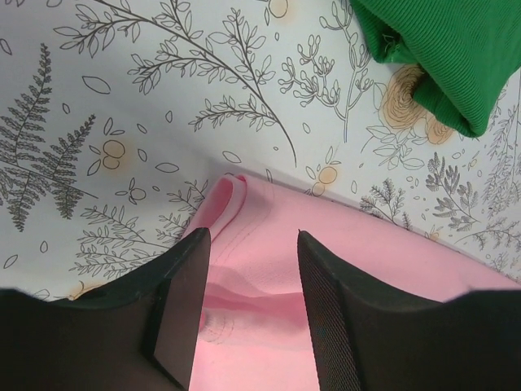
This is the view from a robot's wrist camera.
Tell me the sideways offset of the pink cloth at (245, 226) relative to the end effector. Report lengths in cm. Answer: left by 0.3 centimeters
What's the forward offset of the pink cloth at (245, 226) from the fingertips along the tool axis in cm? Answer: 1.8 centimeters
